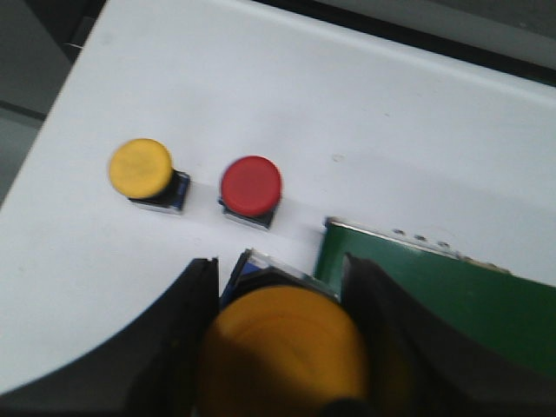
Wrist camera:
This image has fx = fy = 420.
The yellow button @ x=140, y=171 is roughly 3.8 cm across.
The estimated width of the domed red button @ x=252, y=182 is 3.7 cm.
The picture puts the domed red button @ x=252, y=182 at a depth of 26.1 cm.
